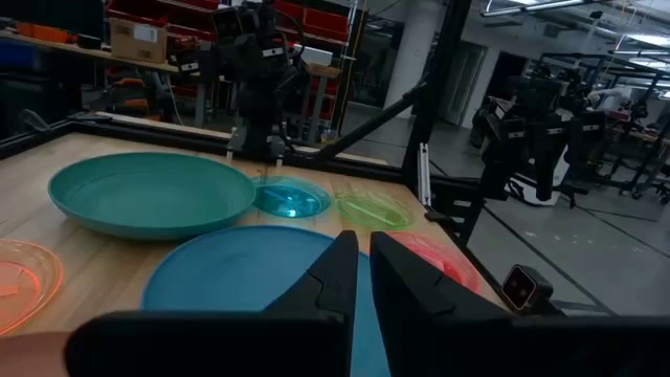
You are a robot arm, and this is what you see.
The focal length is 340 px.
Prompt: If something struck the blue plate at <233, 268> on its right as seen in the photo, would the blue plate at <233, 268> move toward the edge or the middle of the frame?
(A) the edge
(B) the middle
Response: A

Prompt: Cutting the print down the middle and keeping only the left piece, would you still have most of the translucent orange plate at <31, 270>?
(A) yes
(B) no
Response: A

